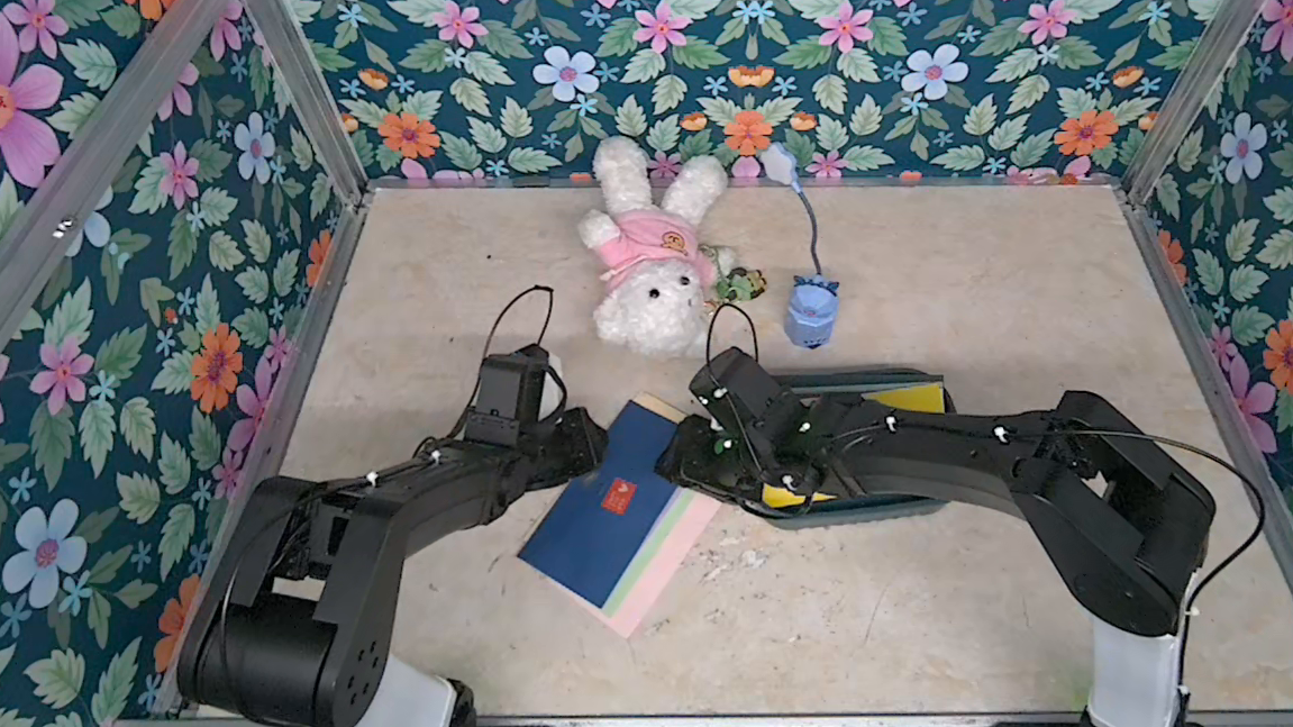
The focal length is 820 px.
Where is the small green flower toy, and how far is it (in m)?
(746, 285), 1.085 m
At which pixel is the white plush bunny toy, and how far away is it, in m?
(656, 272), 0.990 m
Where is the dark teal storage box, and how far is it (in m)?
(853, 389), 0.923 m
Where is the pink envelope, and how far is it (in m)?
(699, 510), 0.910 m
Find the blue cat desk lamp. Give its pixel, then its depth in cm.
(812, 306), 98.6 cm
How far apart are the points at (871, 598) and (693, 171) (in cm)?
57.8
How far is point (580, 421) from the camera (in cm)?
84.9
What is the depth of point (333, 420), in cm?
99.2
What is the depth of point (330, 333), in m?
1.069
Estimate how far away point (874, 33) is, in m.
1.072
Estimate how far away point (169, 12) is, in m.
0.853
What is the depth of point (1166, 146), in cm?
118.8
